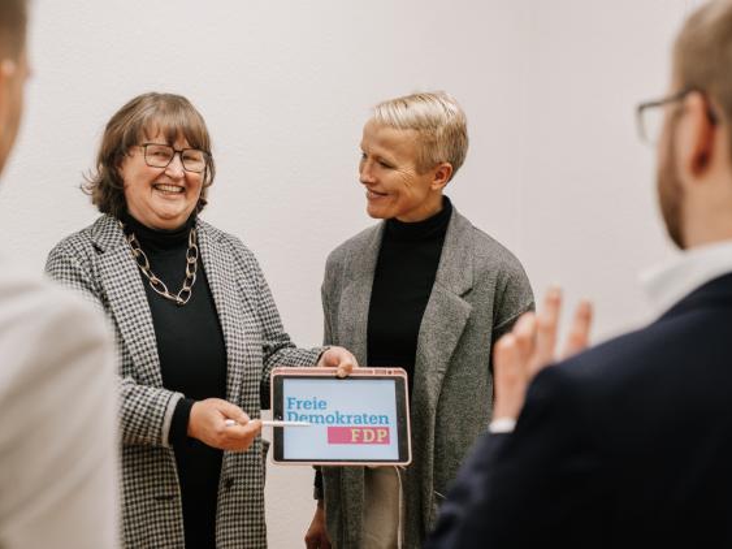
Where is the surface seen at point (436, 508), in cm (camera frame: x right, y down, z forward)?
(17, 55, 210)

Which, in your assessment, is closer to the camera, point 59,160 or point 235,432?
point 235,432

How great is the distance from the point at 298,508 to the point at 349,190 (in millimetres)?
1074

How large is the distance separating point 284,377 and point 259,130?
112 cm

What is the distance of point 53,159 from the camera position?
250 centimetres

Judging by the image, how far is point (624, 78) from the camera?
3034mm

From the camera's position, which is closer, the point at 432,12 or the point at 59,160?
the point at 59,160

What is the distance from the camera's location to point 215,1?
9.00ft

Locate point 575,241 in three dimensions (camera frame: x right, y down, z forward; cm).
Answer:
(75, -12, 323)

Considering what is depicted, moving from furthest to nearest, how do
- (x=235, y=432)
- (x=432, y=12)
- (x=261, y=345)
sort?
(x=432, y=12), (x=261, y=345), (x=235, y=432)

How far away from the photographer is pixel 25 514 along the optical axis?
68 cm

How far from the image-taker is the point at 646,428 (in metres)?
0.74

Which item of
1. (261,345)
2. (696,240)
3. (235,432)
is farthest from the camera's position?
(261,345)

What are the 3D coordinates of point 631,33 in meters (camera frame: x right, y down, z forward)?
(0.89, -0.81, 3.02)

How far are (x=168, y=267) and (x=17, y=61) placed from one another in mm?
1259

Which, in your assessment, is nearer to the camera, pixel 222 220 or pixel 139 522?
pixel 139 522

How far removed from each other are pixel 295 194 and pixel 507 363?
2064 millimetres

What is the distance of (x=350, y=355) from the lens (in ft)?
6.64

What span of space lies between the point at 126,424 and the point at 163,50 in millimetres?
1334

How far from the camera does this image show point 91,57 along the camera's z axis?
254 cm

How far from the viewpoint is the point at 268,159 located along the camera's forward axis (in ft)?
9.33

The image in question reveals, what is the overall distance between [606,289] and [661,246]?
28 cm

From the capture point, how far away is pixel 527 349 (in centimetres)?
91
